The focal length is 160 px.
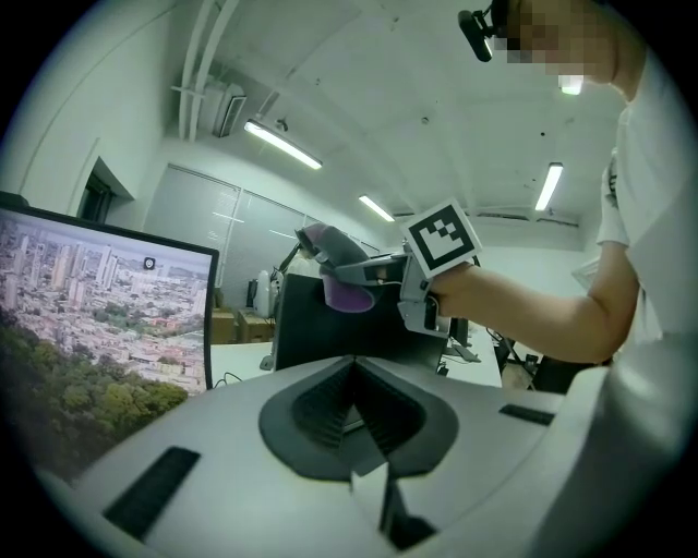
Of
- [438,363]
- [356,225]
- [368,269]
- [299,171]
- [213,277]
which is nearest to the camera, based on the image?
[213,277]

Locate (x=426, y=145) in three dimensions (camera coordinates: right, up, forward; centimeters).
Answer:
(123.2, 215.8, 214.8)

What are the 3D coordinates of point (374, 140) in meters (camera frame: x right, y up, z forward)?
(0.382, 2.303, 2.296)

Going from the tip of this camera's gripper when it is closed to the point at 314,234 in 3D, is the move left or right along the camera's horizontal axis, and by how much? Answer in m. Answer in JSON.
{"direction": "left", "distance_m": 0.069}

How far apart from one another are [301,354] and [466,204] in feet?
15.310

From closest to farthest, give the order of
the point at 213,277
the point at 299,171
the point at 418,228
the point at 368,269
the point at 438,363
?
1. the point at 213,277
2. the point at 418,228
3. the point at 368,269
4. the point at 438,363
5. the point at 299,171

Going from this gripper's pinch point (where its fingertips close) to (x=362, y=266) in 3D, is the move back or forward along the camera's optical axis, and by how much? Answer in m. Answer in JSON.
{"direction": "forward", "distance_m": 0.106}

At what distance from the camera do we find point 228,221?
2055 millimetres

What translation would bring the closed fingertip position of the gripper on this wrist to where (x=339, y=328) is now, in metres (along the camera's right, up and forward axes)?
(-0.028, -0.031, 0.150)

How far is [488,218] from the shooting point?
3.304 m

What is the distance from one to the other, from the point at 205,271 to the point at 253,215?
281.5 cm

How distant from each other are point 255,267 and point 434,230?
283.2 centimetres

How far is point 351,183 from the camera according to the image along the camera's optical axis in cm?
367.8

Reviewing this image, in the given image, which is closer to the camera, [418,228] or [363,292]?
[418,228]

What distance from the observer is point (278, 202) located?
258.2 centimetres

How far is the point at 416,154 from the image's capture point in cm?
241.2

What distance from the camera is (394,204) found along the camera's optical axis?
427.7 centimetres

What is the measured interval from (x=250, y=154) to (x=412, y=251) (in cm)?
322.9

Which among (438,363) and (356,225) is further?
(356,225)

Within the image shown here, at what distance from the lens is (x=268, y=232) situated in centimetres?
254.6

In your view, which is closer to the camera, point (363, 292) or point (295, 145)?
point (363, 292)

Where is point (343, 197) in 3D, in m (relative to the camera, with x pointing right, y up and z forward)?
(-0.206, 1.830, 3.605)

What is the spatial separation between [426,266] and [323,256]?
0.154 metres

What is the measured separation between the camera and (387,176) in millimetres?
3065

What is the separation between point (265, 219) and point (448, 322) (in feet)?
9.641

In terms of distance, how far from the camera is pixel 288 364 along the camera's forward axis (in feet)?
0.700

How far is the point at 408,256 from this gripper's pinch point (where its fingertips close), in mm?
113
